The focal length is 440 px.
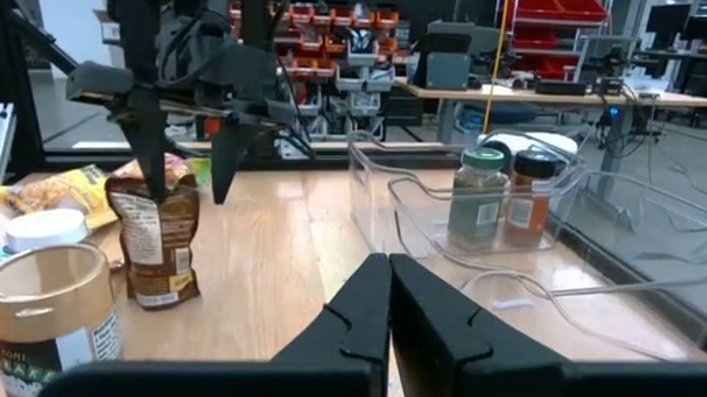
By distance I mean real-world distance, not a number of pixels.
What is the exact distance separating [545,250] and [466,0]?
426.2 cm

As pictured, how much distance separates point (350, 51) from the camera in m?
2.220

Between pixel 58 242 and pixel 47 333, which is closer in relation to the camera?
pixel 47 333

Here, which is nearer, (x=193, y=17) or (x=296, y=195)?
(x=193, y=17)

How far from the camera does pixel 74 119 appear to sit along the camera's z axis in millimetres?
3371

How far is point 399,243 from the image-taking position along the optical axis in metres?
0.471

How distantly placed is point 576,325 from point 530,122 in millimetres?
3277

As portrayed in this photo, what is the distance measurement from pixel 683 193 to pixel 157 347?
362.5 cm

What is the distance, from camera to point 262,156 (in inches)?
29.44

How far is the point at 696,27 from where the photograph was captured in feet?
13.858

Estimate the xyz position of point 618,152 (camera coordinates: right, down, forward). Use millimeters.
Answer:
(1714, -300, 2865)

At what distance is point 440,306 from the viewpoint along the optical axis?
75 mm

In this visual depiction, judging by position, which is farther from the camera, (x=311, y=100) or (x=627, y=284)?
(x=311, y=100)

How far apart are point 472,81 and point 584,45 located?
1.603 metres

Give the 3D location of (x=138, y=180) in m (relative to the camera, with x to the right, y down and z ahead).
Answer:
(-0.171, -0.014, 0.345)

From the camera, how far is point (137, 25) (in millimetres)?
335

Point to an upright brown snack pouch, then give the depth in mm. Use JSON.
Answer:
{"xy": [157, 250], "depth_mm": 352}

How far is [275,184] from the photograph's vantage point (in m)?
0.683
